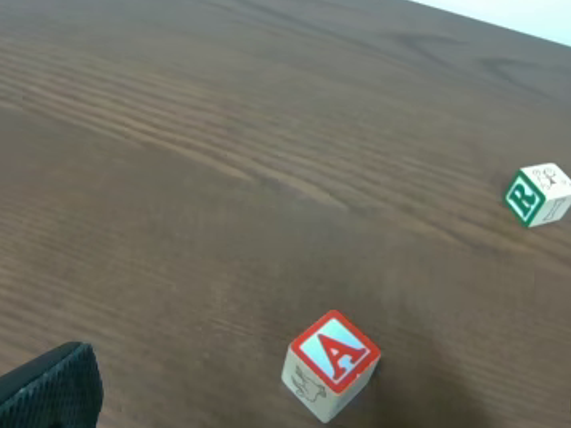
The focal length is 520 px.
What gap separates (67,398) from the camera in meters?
0.09

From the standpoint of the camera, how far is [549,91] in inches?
18.17

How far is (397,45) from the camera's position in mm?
480

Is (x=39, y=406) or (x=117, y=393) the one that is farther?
(x=117, y=393)

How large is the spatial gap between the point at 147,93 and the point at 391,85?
7.70 inches

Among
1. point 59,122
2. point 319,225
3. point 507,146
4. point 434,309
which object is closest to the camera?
point 434,309

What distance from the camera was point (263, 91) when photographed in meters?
0.40

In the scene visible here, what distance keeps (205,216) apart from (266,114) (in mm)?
110

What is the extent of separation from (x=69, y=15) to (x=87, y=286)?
0.916ft

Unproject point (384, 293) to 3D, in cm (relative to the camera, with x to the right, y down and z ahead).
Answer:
(5.5, 4.3, 28.3)

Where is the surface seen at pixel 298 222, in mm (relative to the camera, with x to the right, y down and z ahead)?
(8, 5, 311)

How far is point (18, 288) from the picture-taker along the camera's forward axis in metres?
0.26

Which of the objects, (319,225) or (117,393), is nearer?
(117,393)

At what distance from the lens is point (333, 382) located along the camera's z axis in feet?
0.69

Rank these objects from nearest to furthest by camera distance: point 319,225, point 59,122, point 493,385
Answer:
point 493,385, point 319,225, point 59,122

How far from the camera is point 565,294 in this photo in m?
0.30

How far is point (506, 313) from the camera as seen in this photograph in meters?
0.28

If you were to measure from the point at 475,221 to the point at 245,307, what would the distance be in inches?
6.41

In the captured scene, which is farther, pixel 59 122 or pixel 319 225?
pixel 59 122

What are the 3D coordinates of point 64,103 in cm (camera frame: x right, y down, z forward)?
(-14.7, -7.5, 36.0)

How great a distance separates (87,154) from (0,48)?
0.14 metres

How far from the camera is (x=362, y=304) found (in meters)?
0.28

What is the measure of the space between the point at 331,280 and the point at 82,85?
0.23m
